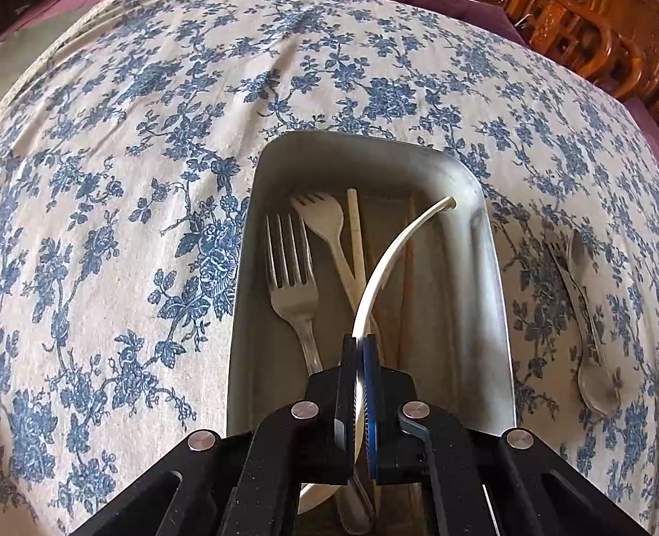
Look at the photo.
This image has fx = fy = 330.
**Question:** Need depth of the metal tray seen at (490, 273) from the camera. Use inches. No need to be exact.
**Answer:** 6 inches

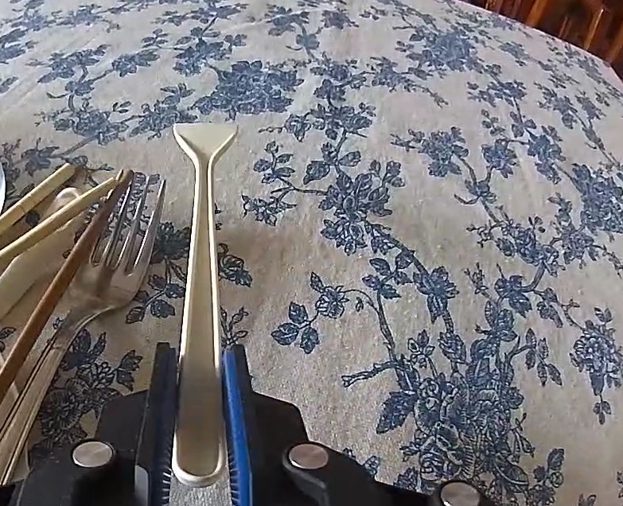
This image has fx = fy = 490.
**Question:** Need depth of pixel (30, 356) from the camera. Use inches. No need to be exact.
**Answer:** 5 inches

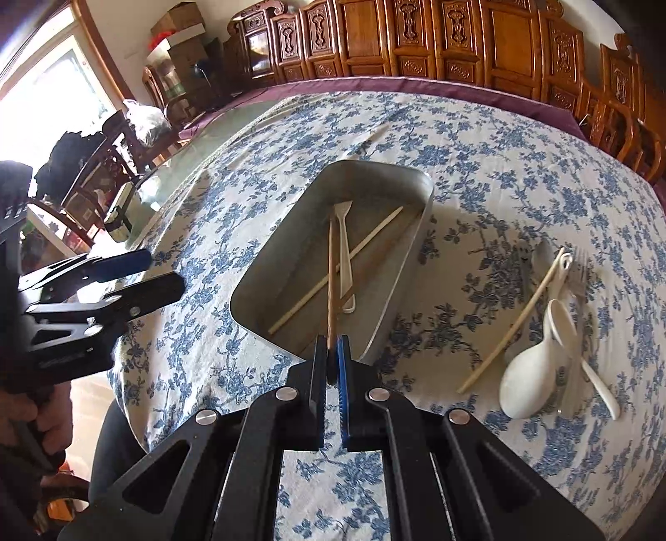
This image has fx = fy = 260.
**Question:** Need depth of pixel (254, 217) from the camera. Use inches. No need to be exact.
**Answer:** 13 inches

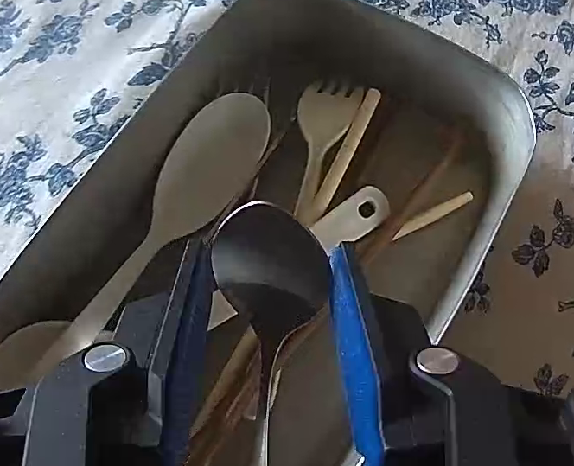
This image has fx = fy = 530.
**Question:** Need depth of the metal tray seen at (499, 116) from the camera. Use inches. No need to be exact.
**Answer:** 7 inches

